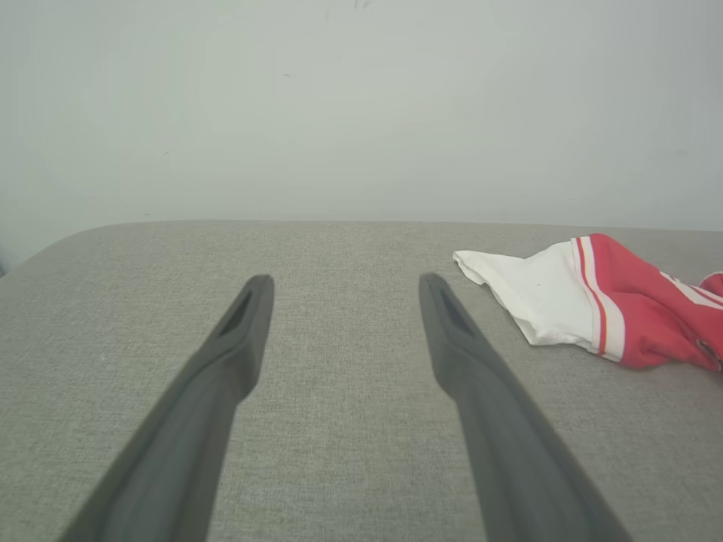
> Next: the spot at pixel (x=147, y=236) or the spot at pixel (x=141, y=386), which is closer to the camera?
The spot at pixel (x=141, y=386).
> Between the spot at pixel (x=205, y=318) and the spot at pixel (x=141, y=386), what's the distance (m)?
0.069 metres.
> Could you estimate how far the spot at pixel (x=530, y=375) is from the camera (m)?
0.251 metres.
